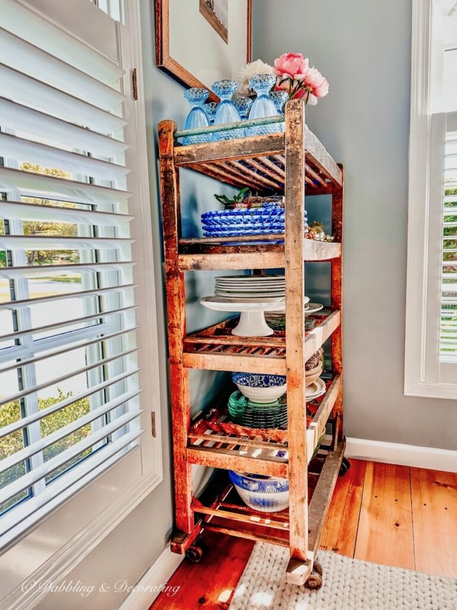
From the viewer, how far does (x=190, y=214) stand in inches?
53.0

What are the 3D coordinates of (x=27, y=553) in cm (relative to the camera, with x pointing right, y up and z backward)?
(-37, -45, -75)

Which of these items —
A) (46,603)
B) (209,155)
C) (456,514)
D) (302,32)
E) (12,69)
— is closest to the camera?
(12,69)

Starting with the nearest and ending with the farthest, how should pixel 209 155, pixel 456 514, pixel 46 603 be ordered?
pixel 46 603, pixel 209 155, pixel 456 514

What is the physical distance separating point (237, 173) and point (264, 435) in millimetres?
859

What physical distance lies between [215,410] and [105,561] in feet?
1.90

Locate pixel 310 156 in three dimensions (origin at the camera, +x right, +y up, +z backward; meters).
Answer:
(0.23, 0.42, -1.15)

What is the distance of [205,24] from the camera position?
1360 mm

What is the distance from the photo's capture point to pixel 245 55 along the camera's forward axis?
68.3 inches

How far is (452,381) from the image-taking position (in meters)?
1.71

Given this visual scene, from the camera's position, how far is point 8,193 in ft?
2.44

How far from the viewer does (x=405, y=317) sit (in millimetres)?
1753

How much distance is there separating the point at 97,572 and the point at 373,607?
0.74 m

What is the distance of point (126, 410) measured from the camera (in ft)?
3.49

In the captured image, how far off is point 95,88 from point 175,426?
89cm

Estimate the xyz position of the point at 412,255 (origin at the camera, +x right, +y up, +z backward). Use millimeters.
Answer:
(764, 204, -1703)

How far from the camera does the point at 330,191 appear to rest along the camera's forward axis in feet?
5.74

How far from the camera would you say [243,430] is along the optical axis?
4.01 ft

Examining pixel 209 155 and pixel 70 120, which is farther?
pixel 209 155

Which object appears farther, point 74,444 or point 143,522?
point 143,522

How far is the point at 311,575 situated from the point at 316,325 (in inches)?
29.1

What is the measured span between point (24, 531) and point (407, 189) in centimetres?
172

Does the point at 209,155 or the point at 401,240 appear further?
the point at 401,240
